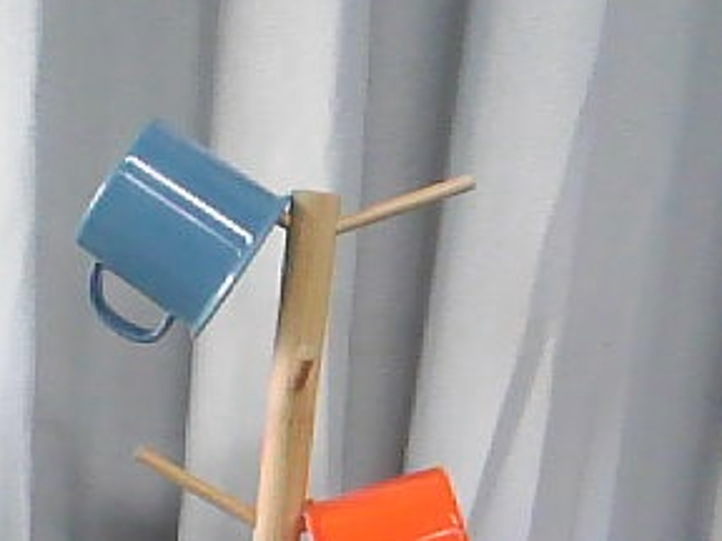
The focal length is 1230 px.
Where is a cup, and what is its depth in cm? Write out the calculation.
Position in the image: (174, 219)
Opposite edges: (98, 193), (232, 286)
Size in the image = √((232 − 98)² + (286 − 193)²) = 163 px
Real size ≈ 6.6 cm
Depth = focal length × real size ÷ size in the image = 1230 × 6.6 ÷ 163 = 49.8 cm
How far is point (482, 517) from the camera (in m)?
0.71
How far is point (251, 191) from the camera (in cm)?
52.5
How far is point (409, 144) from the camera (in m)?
0.70
